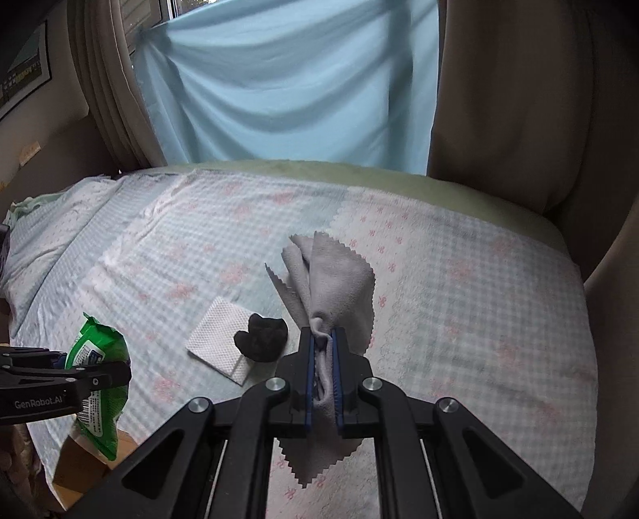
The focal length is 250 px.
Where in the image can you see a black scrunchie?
(262, 338)

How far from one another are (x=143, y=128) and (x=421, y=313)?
3.960ft

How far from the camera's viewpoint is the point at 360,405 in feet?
0.224

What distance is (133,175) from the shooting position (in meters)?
0.798

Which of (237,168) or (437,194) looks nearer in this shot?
(437,194)

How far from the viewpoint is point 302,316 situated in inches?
5.36

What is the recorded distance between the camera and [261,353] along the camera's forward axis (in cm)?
26.2

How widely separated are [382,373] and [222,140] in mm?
1020

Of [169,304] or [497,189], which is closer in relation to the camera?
[169,304]

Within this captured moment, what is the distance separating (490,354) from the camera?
0.797ft

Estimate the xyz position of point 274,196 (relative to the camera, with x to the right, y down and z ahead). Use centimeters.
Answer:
(-9.3, -13.3, 50.4)

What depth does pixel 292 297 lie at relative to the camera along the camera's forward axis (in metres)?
0.144

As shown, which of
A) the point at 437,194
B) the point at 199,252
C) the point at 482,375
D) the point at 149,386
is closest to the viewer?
the point at 482,375

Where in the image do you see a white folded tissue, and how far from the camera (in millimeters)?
(217, 340), 302 millimeters

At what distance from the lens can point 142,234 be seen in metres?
0.505

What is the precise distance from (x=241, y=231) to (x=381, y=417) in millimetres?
431

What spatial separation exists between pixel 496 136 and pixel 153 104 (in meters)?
1.296

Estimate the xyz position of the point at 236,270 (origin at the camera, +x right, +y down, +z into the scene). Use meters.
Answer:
(-0.133, 0.017, 0.386)

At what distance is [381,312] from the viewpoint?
1.014 ft

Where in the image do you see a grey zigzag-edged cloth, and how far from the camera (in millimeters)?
(336, 288), 137 millimeters
